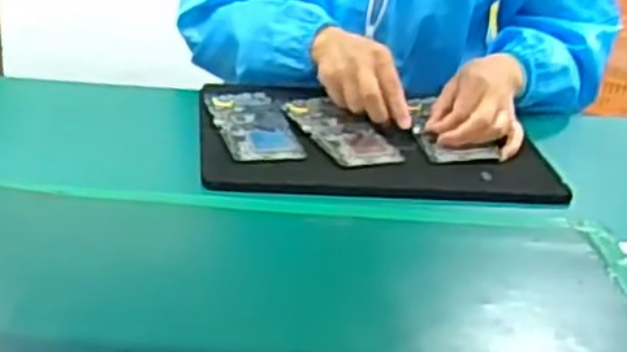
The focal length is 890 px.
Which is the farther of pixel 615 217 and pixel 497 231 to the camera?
pixel 615 217

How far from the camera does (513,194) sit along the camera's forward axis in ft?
2.75

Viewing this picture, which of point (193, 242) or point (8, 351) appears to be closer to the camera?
point (8, 351)

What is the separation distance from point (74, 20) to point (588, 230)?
3.431 ft

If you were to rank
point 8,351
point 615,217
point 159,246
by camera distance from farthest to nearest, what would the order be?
point 615,217 → point 159,246 → point 8,351

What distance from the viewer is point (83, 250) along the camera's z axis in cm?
70.8

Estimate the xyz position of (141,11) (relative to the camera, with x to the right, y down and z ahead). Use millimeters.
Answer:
(-305, -293, 1551)

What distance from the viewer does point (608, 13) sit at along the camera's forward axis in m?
1.12

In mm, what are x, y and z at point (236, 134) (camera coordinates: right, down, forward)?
(-78, -42, 882)

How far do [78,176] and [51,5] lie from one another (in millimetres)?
447

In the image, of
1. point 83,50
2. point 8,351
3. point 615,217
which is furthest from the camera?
point 83,50

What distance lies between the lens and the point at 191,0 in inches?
42.21

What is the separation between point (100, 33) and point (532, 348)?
112.4cm

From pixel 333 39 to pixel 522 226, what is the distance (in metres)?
0.31

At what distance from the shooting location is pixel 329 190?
80.5 centimetres

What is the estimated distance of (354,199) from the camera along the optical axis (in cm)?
77.8

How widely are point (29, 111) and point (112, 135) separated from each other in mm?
132

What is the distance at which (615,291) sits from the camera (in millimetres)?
700

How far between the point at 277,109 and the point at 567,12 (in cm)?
39.4

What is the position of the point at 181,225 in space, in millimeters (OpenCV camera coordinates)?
(-111, 41, 735)

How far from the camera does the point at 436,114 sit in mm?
927

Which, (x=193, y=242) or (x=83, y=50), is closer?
(x=193, y=242)

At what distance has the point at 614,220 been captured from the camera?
1.00 m
